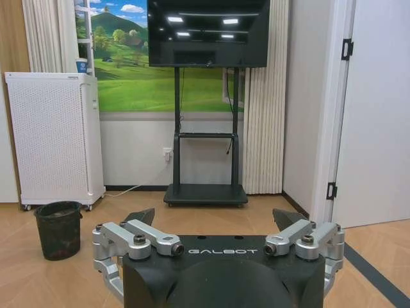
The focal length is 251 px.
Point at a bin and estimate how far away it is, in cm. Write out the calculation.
Position in the image: (58, 229)
Endpoints: (55, 202), (67, 258)
Size in pixels = sqrt((67 - 55)^2 + (258 - 202)^2) = 57 px
Physical size: about 32.3 cm
Distance = focal length * physical size / size in pixels = 251 * 32.3 / 57 = 142.2 cm
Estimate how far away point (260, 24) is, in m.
1.945
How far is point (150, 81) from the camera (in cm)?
226.1
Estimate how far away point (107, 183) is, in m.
2.443
